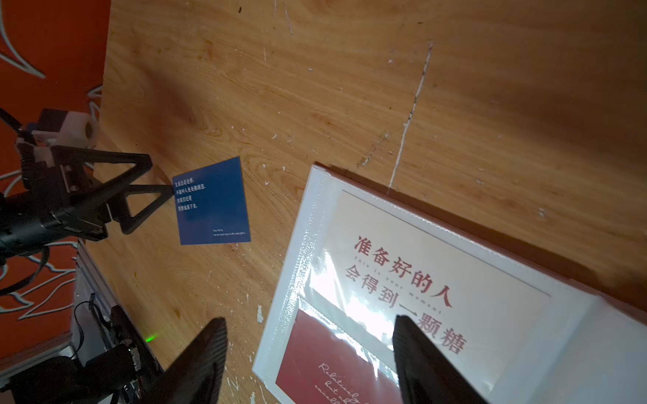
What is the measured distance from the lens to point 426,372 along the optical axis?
0.074 m

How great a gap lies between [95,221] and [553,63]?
42.1 cm

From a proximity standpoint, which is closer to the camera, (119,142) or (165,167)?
(165,167)

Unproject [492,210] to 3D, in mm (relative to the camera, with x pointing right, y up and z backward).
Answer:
(114, -5, -174)

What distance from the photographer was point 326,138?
23.1 centimetres

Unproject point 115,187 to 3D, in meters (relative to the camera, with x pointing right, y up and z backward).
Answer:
(-0.239, 0.016, -0.272)

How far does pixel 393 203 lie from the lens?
197 millimetres

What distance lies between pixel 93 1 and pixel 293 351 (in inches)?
25.54

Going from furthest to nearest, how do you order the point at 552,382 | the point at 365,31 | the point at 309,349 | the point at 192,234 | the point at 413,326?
the point at 192,234, the point at 309,349, the point at 365,31, the point at 552,382, the point at 413,326

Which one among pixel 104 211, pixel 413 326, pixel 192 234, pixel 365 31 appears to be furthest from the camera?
pixel 192 234

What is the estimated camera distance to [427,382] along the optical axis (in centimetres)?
7.4

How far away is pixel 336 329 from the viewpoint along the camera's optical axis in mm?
232

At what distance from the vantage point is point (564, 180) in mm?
156

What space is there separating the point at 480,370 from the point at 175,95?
436mm

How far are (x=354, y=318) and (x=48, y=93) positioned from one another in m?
0.643

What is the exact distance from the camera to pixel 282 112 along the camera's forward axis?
0.833ft

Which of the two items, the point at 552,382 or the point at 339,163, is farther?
the point at 339,163

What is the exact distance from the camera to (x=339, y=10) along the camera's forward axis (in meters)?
0.216

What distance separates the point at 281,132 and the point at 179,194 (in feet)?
0.654

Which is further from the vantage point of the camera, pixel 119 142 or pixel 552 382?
pixel 119 142

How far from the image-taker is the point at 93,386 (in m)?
0.376

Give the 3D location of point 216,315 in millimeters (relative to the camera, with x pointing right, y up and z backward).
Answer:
(-146, -142, -334)

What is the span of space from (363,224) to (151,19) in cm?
43.3
